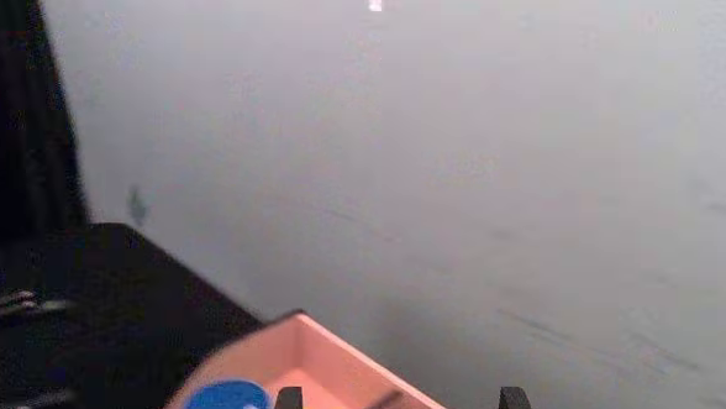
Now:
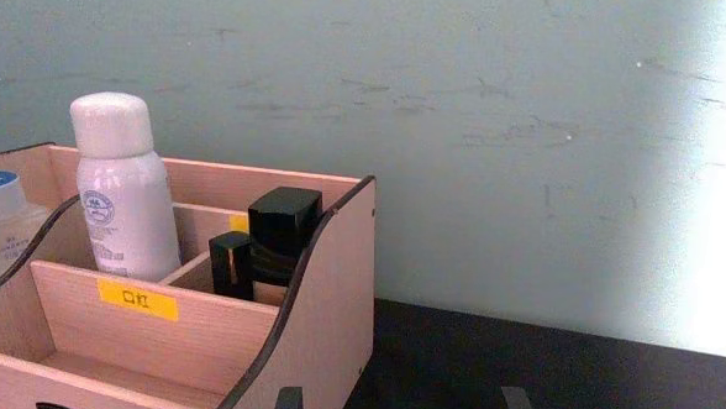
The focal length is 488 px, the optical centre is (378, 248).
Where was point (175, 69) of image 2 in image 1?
[436, 247]
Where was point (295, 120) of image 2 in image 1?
[560, 349]
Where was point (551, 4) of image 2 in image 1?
out of view
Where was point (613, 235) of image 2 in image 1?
out of view
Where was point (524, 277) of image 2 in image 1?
out of view
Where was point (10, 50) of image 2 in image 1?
[285, 174]
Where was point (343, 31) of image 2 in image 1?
[660, 288]
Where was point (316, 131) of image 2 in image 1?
[583, 370]
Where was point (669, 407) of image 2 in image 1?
out of view
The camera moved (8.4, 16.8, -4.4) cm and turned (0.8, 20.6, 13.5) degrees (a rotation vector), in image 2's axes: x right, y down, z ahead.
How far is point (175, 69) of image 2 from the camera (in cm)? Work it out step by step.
In image 1: (436, 247)
Lens distortion: small
Corrected for the turn = (436, 247) rotated by (-0.8, -20.6, -13.5) degrees = (259, 261)
Shift in y = 261 - 69 = 192 px
Pixels from centre = 261 - 248 = 13 px
Depth = (focal length * move down - pixels from centre * move ahead) / shift = (488 * 16.8 - 13 * (-4.4)) / 192 = (8198.4 - (-57.2)) / 192 = 8255.6 / 192 = 43.0 cm
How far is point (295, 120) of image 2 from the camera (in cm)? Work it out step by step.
In image 1: (560, 349)
Lens distortion: small
Corrected for the turn = (560, 349) rotated by (-0.8, -20.6, -13.5) degrees = (396, 326)
Shift in y = 326 - 120 = 206 px
Pixels from centre = 326 - 248 = 78 px
Depth = (focal length * move down - pixels from centre * move ahead) / shift = (488 * 16.8 - 78 * (-4.4)) / 206 = (8198.4 - (-343.2)) / 206 = 8541.6 / 206 = 41.5 cm
